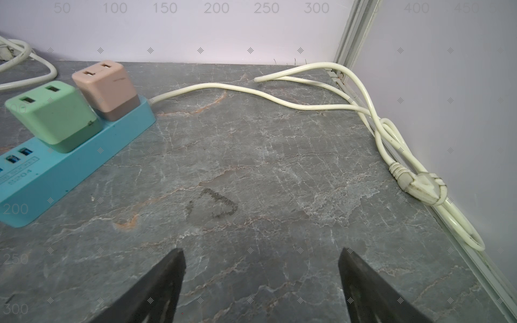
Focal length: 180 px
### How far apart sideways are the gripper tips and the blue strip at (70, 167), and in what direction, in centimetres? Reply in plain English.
I'd say 17.7 centimeters to the left.

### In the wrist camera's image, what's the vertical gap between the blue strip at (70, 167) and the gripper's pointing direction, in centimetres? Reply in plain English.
0.1 centimeters up in the wrist view.

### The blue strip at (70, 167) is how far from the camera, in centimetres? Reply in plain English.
I'd estimate 17.1 centimeters.

